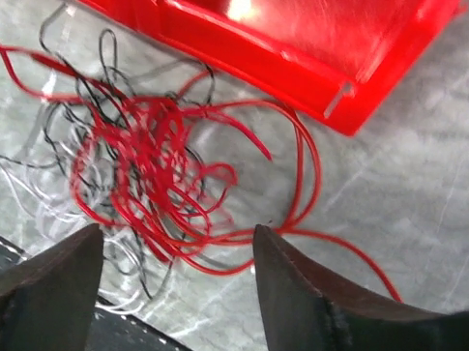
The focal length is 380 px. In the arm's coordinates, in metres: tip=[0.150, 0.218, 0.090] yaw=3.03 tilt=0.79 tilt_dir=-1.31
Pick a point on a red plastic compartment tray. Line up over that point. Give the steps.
Red plastic compartment tray: pixel (324, 32)
Going straight down, the gripper lands at: (231, 197)
Error right in the picture ≈ 0.048 m
Error up in the picture ≈ 0.090 m
Picture right, in the arm's axes = (cos(yaw), sin(yaw)) = (cos(3.03), sin(3.03)) = (-0.994, 0.111)
Picture up, in the arm's axes = (-sin(yaw), cos(yaw)) = (-0.111, -0.994)
Move = error right × picture right + error up × picture up = 0.048 × (-0.994, 0.111) + 0.090 × (-0.111, -0.994) = (-0.058, -0.084) m
New position = tip + move = (0.150, 0.218) + (-0.058, -0.084) = (0.092, 0.134) m
Length of the move = √((-0.058)² + (-0.084)²) = 0.102 m
Lined up already (within 0.02 m)? 0.102 ≥ 0.02, so no
